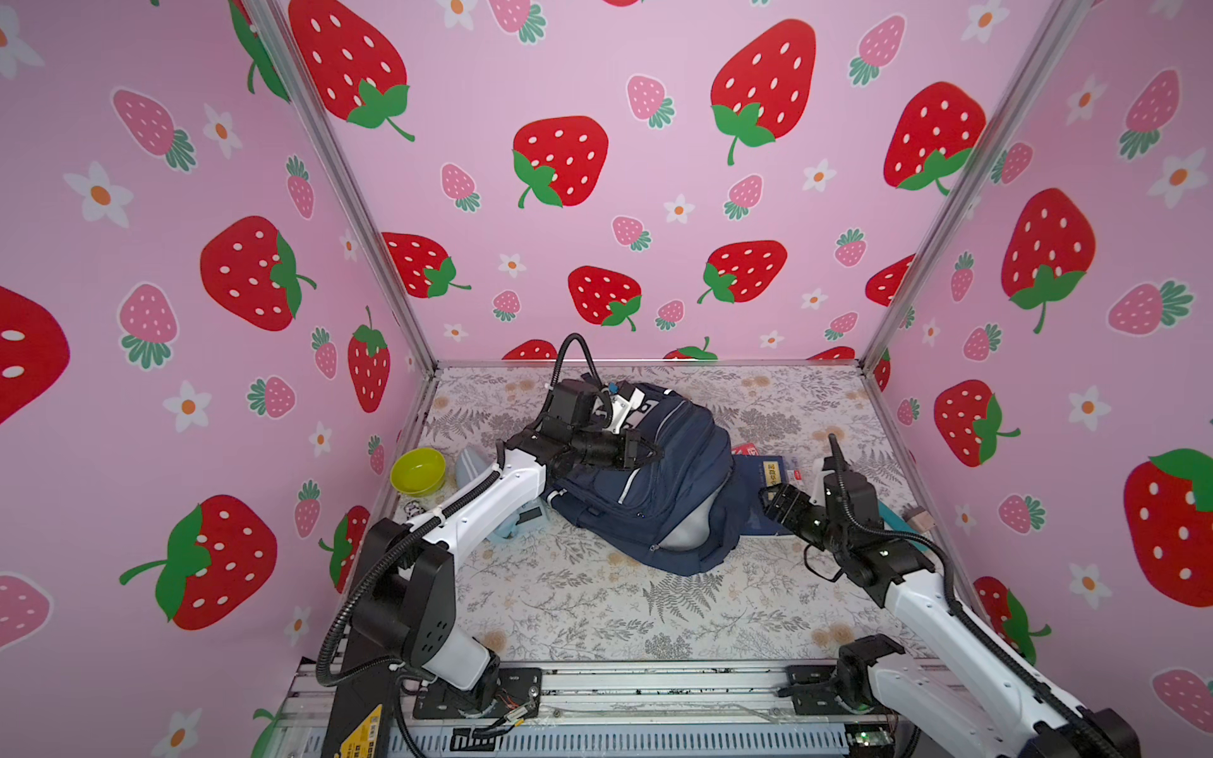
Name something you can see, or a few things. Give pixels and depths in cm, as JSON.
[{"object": "green lid clear jar", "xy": [418, 476], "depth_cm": 100.9}]
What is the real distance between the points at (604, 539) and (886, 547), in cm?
48.6
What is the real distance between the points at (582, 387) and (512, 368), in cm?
60.0
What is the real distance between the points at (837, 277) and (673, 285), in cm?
38.5
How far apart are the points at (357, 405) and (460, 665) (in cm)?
61.0
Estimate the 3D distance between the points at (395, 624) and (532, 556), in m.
0.468
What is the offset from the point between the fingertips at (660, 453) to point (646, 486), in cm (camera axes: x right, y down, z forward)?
-2.5, 5.7, -0.9
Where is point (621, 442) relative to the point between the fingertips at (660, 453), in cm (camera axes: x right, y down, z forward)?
-6.6, -2.5, -8.0
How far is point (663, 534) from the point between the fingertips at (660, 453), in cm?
14.4
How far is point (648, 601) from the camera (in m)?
0.854
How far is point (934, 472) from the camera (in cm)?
102.4
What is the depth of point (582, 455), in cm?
71.3
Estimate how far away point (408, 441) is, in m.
1.141
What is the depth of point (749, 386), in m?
1.197
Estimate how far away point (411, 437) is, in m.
1.137
